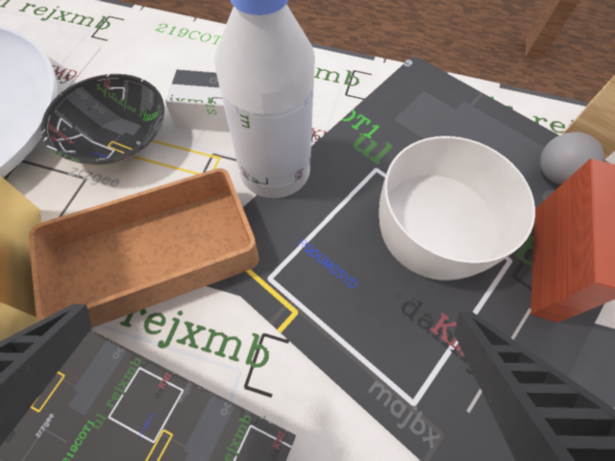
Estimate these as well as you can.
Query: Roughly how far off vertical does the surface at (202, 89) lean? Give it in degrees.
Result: 90
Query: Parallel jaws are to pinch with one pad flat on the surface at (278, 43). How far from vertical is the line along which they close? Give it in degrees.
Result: 62
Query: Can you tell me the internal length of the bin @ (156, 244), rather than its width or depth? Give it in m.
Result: 0.135
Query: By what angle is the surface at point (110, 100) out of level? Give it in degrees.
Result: 47
